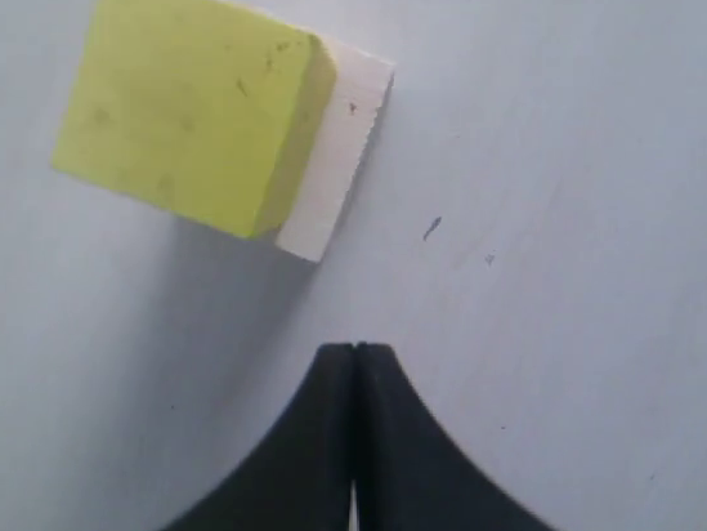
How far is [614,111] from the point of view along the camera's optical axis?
0.30 metres

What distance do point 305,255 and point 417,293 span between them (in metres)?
0.10

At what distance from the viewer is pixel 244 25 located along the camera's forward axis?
163 mm

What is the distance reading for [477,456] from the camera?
328mm

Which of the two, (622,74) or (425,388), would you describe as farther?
(425,388)

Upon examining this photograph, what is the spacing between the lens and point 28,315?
0.32 m

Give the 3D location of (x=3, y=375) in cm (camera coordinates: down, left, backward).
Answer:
(5.5, 17.8, -33.0)

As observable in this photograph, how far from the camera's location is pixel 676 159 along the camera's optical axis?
29.8 cm

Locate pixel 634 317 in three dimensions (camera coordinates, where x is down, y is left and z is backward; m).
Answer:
(0.025, -0.136, -0.312)

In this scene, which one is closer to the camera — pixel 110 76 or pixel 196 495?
pixel 110 76

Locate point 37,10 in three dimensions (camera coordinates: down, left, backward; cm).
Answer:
(-12.1, 15.0, -29.8)

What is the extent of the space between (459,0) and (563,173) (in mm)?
95

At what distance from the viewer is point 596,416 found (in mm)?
322

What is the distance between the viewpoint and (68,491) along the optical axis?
0.34m

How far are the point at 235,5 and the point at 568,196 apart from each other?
198 millimetres

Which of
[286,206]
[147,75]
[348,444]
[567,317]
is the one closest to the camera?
[348,444]

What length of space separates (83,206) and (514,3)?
0.23 meters

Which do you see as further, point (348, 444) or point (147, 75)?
point (147, 75)

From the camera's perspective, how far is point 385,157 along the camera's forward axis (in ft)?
1.00

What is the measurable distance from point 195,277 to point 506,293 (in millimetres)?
154

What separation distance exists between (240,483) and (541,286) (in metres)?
0.26

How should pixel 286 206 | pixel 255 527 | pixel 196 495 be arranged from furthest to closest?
pixel 196 495 → pixel 286 206 → pixel 255 527

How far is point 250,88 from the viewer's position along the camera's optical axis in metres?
0.17
